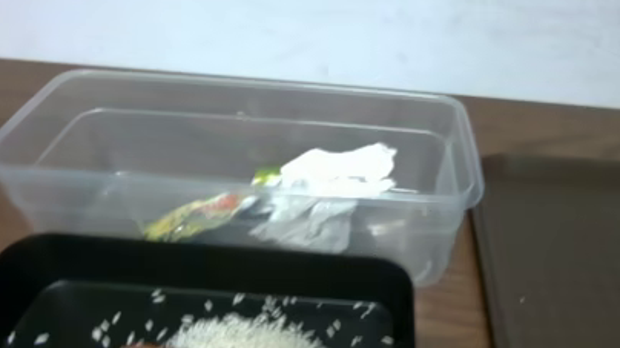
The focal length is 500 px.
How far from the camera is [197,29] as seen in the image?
0.60 meters

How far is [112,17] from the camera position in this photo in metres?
0.61

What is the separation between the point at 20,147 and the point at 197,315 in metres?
0.16

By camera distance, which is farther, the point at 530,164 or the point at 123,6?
the point at 123,6

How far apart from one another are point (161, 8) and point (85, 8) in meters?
0.09

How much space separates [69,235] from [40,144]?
7.5 cm

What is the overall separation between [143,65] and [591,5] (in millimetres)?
521

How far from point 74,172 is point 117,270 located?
0.08 m

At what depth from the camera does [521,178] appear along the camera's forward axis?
0.47 metres

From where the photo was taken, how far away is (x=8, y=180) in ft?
1.09

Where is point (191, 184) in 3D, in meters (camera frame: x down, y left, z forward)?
(0.007, 0.071, 0.316)

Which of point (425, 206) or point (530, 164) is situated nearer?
point (425, 206)

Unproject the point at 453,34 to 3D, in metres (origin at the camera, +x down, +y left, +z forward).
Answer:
(-0.158, -0.163, 0.556)

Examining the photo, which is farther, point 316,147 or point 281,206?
point 316,147

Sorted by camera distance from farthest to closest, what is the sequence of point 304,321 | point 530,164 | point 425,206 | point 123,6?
point 123,6
point 530,164
point 304,321
point 425,206

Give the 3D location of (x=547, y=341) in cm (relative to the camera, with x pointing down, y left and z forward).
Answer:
(11.8, -16.6, 32.4)

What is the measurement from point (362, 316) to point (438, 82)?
0.35 m

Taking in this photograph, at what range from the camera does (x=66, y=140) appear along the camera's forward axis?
415 millimetres

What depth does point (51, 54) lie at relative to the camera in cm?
65.1

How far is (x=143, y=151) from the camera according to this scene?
0.46 m

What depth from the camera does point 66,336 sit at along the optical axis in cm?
34.5

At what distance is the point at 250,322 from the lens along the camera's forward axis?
13.68 inches

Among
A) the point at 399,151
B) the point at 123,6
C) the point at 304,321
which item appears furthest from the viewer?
the point at 123,6
